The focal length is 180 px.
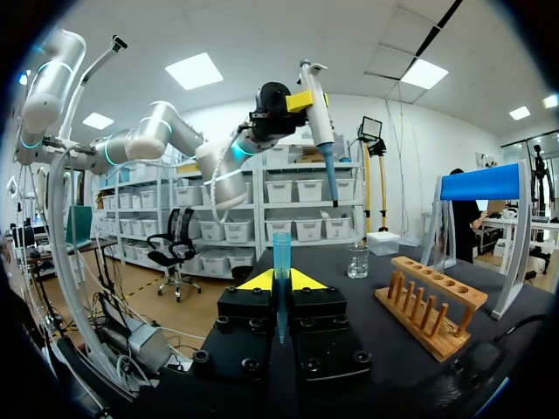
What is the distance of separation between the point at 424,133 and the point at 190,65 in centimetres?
365.8

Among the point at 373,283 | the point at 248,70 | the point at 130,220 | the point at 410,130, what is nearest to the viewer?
the point at 373,283

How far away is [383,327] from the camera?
22.0cm

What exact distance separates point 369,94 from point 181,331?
373.2cm

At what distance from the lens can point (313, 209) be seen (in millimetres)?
2281

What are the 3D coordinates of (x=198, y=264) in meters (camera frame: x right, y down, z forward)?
(-1.054, 0.760, 2.039)

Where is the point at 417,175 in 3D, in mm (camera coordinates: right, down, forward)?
(2115, -445, 2334)

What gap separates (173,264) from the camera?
1.51 metres

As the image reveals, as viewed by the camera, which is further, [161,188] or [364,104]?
[364,104]

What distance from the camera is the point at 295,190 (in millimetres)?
2078

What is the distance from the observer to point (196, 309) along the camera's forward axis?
1.39 metres

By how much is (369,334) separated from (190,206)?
2194mm

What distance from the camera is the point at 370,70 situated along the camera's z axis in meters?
1.73

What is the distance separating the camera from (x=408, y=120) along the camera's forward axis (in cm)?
234.2

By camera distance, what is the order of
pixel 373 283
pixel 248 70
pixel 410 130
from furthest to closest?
pixel 410 130 → pixel 248 70 → pixel 373 283

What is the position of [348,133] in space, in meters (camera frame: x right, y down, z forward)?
(0.933, -1.022, 2.407)

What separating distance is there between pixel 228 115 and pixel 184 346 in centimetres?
291.5

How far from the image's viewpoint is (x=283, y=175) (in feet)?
7.80

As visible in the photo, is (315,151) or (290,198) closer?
(290,198)

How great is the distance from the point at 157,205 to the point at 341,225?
239.3 centimetres

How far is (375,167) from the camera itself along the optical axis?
2359 millimetres

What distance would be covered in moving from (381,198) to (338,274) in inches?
87.98

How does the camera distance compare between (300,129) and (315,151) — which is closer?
(315,151)
